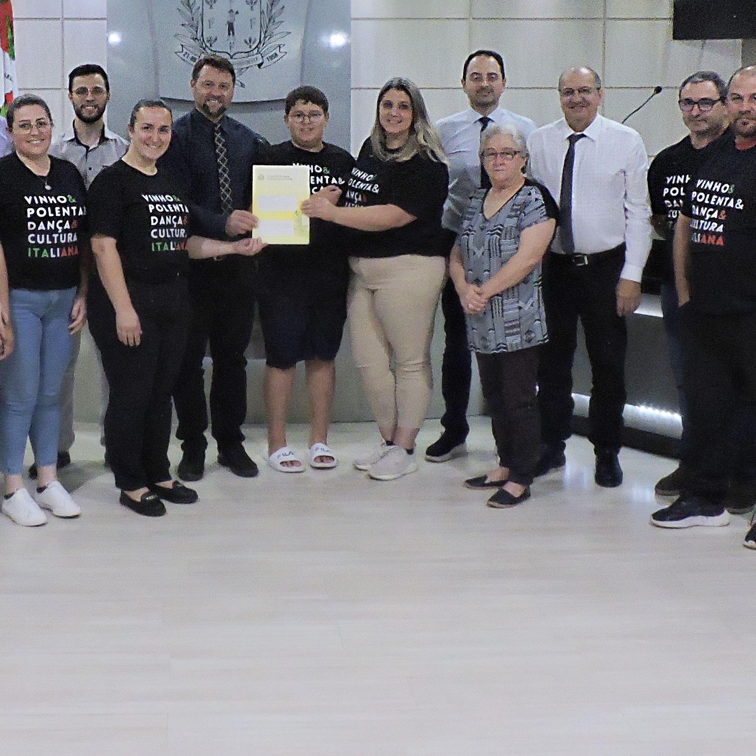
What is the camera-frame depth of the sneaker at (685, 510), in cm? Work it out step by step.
Edge pixels: (650, 518), (729, 513)
Physical size across the line of sight ≈ 29.1 cm
Apparent size = sqrt((729 - 650)^2 + (518 - 513)^2) = 79 px
Focal length ≈ 1220 px
Distance = focal length * physical size / apparent size = 1220 * 29.1 / 79 = 449.4 cm
